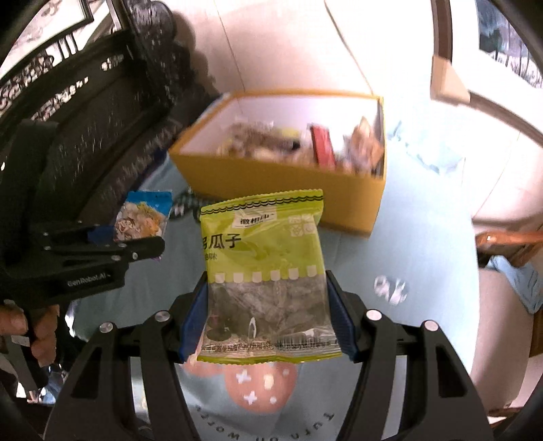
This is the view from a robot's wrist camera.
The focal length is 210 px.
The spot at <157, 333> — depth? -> approx. 61 mm
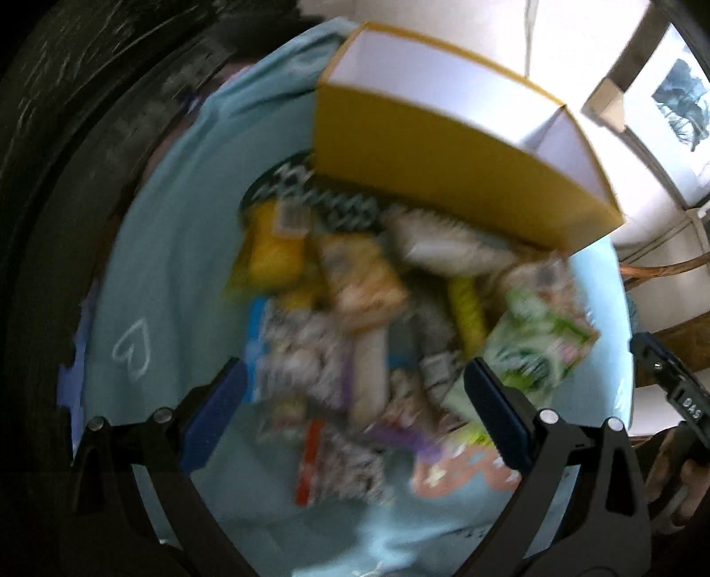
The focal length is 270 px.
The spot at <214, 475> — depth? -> approx. 157 mm
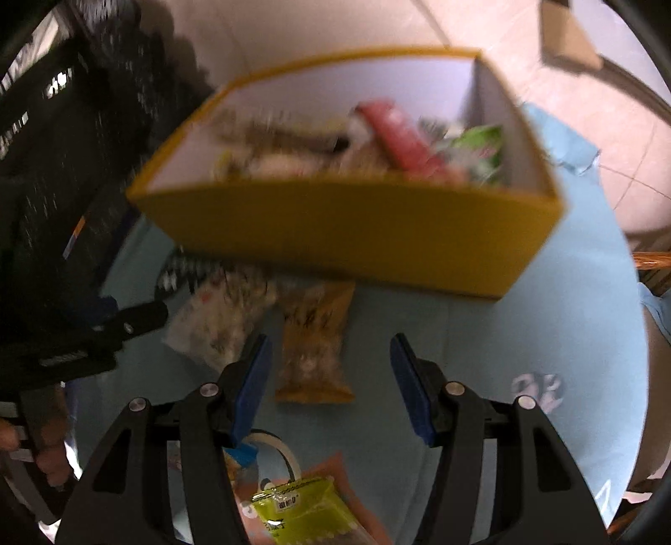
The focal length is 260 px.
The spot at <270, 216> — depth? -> approx. 148 mm
